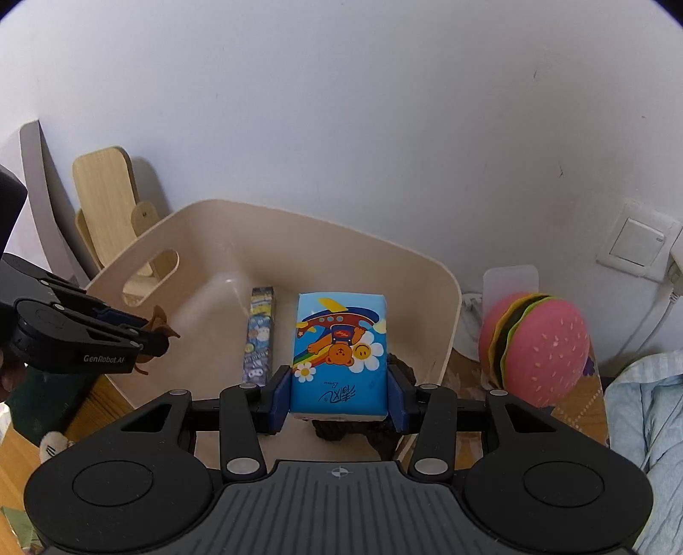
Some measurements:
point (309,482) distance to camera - 4.8 centimeters.
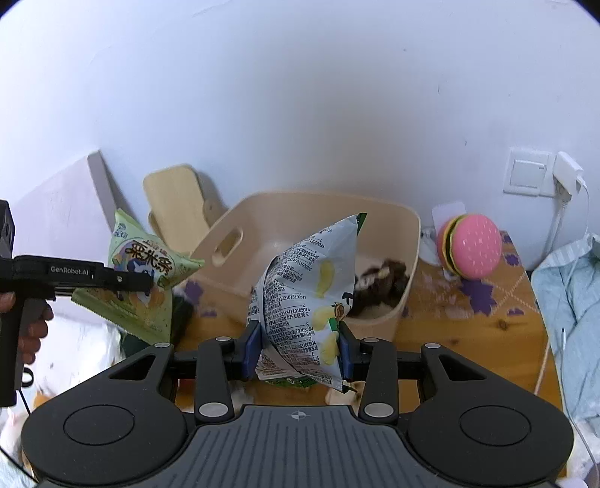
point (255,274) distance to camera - 41.2 centimeters.
